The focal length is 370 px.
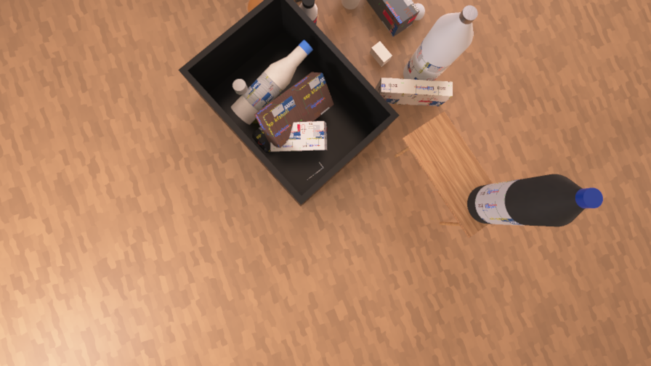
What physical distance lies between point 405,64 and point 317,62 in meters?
0.249

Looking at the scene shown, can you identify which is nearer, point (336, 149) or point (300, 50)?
point (300, 50)

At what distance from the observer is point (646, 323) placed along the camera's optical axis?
1.008 metres

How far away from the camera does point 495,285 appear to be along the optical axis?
988mm

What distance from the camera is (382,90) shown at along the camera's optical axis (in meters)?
0.922

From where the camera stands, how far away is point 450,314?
97.3 cm

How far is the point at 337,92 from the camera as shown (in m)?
1.002

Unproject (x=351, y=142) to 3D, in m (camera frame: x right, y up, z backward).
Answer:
(0.069, 0.108, -0.992)

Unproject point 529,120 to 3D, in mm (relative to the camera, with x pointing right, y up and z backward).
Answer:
(571, 174, -1036)

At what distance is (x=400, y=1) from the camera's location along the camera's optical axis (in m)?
0.964

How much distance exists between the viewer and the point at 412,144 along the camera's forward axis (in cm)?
84.4

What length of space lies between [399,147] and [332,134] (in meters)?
0.185

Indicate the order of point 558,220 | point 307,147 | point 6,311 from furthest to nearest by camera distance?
point 6,311 > point 307,147 > point 558,220

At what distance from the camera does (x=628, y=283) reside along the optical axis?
1014mm

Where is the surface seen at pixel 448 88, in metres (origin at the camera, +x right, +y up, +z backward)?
(0.311, 0.238, -0.934)

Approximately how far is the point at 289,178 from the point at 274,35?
1.260ft

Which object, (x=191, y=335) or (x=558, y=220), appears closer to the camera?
(x=558, y=220)

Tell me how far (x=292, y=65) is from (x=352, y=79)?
0.466 ft

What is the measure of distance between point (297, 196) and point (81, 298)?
612 millimetres

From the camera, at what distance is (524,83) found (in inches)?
41.13

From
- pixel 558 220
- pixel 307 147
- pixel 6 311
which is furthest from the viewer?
pixel 6 311

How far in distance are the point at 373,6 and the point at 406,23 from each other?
106 millimetres
